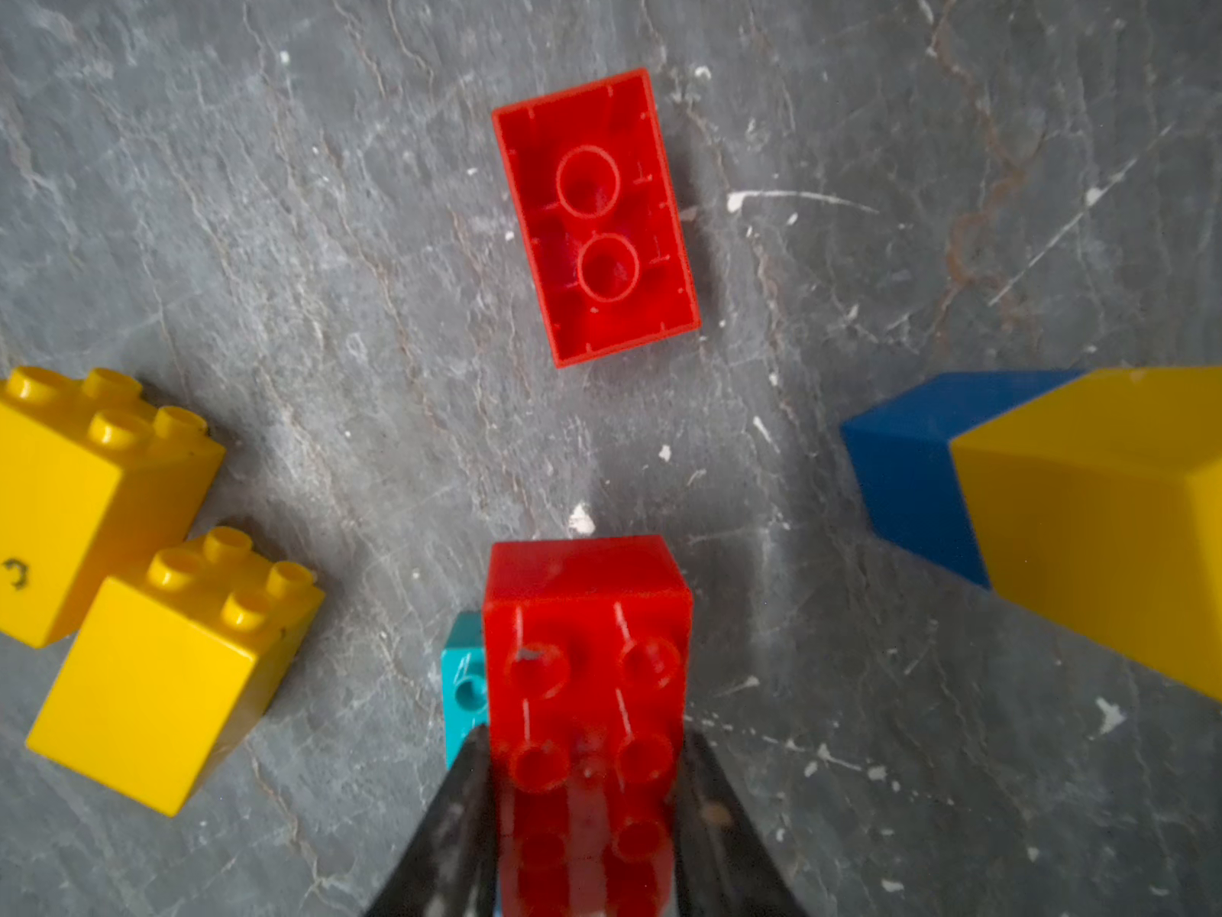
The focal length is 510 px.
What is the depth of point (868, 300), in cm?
13.2
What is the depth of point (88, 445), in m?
0.096
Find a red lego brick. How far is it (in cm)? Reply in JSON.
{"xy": [583, 150], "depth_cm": 10.3}
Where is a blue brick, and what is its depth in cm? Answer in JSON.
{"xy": [899, 437], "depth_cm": 11.1}
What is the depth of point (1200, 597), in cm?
6.2
